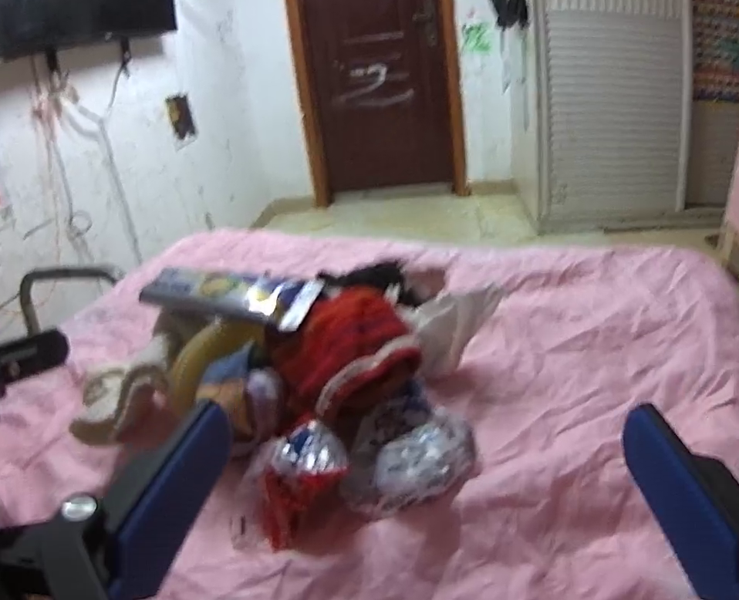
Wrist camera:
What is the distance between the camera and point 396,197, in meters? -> approx. 2.77 m
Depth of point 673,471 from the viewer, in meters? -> approx. 0.08 m
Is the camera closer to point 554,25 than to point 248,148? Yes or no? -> yes
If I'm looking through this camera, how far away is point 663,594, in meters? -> approx. 0.13 m
